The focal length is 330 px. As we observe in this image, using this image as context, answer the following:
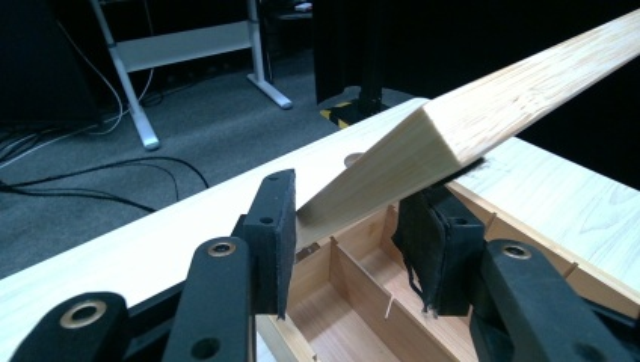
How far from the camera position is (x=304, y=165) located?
1.575 feet

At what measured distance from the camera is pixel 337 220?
0.10 meters

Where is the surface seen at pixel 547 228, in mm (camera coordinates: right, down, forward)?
(270, 56, 387)

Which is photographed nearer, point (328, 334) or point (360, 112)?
point (328, 334)

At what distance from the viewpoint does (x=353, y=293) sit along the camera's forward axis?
29.2cm

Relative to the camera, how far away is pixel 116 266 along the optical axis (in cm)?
34.4

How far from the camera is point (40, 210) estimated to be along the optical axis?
1.27 m

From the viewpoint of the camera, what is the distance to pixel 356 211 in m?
0.09

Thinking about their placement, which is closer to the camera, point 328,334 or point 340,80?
point 328,334

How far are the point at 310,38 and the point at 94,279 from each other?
8.945ft

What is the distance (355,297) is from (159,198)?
1.25m

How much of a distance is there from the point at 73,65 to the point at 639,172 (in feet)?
6.42

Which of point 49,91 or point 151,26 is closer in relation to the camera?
point 49,91

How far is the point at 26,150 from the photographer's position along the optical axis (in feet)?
5.16

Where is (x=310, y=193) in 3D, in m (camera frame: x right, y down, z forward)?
(-0.013, 0.016, 0.433)

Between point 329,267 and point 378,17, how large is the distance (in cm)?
136.1

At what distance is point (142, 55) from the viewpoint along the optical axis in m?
1.69

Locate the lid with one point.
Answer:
[423, 144]
